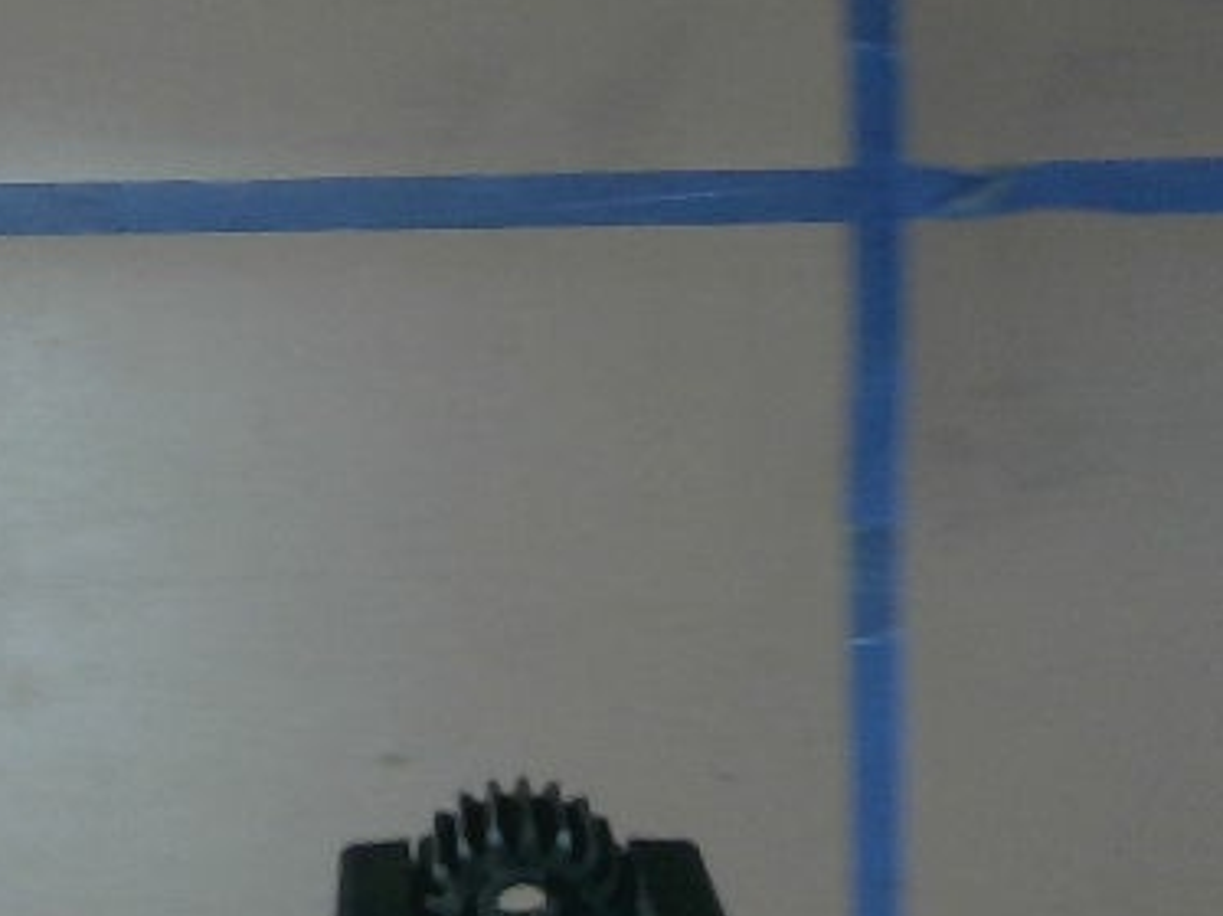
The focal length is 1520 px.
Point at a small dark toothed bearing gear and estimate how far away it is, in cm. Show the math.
Position in the image: (518, 868)
Opposite edges: (421, 909), (627, 899)
Span in pixels = √((627 − 421)² + (909 − 899)²) = 206 px
Real span ≈ 1.9 cm
Depth = focal length × real span / span in pixels = 1520 × 1.9 / 206 = 14.0 cm
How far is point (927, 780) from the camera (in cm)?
29.7
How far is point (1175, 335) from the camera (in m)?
0.281
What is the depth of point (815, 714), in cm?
29.7
